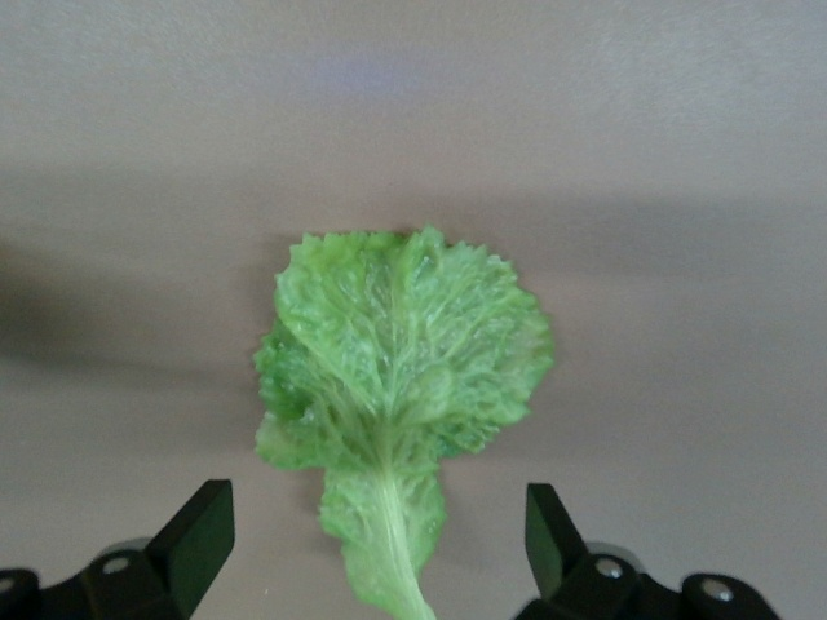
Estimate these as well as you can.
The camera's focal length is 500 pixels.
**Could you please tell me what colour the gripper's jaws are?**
Black

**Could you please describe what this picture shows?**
A frilly green lettuce leaf lies on a plain greyish-beige surface, with the two dark jaws of a gripper at the bottom corners.

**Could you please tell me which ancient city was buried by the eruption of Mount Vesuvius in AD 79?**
The Roman city of Pompeii was buried by that eruption, along with nearby towns such as Herculaneum.

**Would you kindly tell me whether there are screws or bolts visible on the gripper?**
Yes, there are.

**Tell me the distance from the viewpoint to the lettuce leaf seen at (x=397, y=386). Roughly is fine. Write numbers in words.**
one hundred ninety-one millimetres

